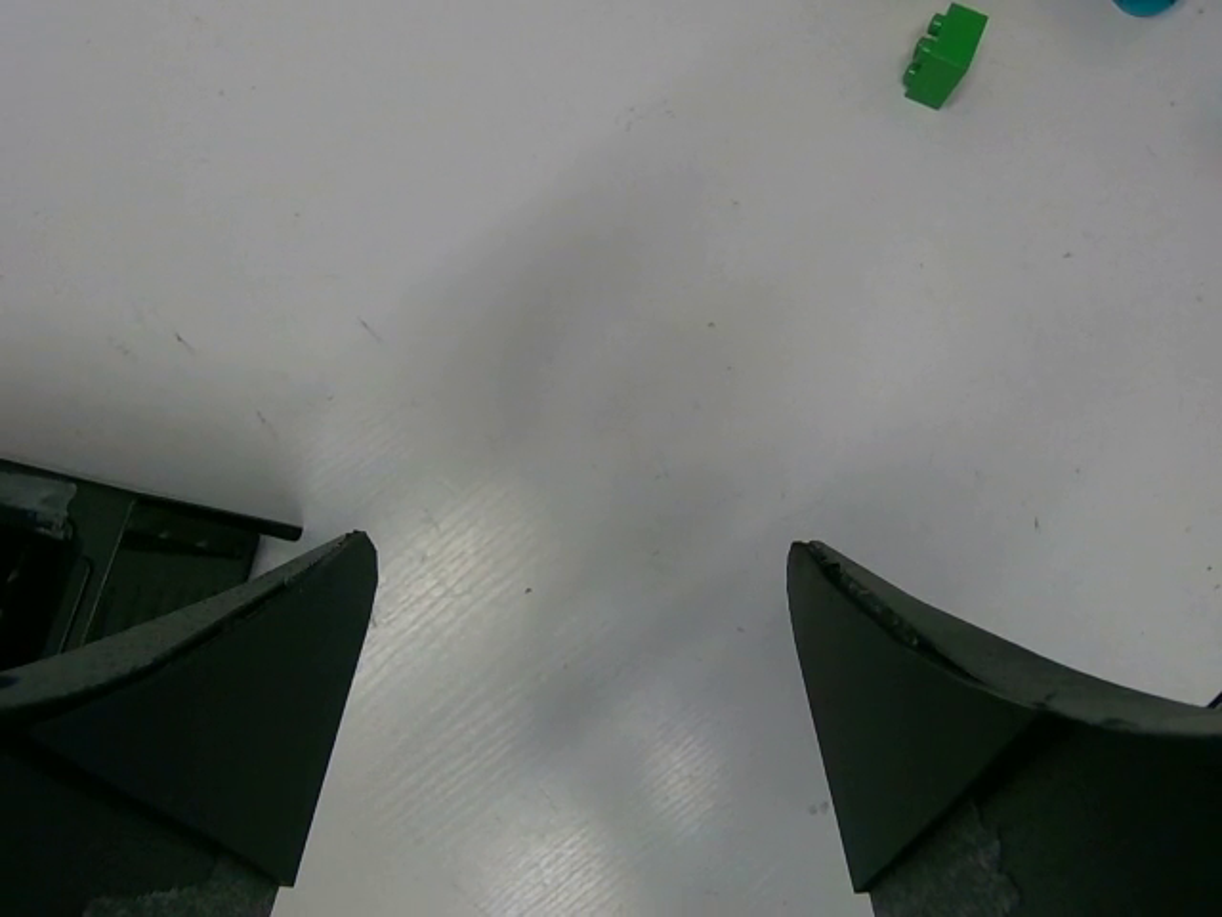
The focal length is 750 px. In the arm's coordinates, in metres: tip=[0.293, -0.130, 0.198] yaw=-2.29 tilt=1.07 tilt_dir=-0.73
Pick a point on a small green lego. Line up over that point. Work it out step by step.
Small green lego: at (944, 56)
Where the gripper would land: (589, 582)
Gap right in the picture ≈ 0.164 m
Gap up in the picture ≈ 0.246 m
Picture right, in the arm's axes = (cos(yaw), sin(yaw)) = (cos(-2.29), sin(-2.29)) = (-0.659, -0.752)
Picture up, in the arm's axes = (-sin(yaw), cos(yaw)) = (0.752, -0.659)
Move = gap right * picture right + gap up * picture up = 0.164 * (-0.659, -0.752) + 0.246 * (0.752, -0.659) = (0.077, -0.285) m
Target = tip + move = (0.293, -0.130) + (0.077, -0.285) = (0.370, -0.415) m
Length of the move = sqrt(0.077^2 + (-0.285)^2) = 0.295 m
Lined up to begin with (within 0.02 m)? 0.295 >= 0.02, so no
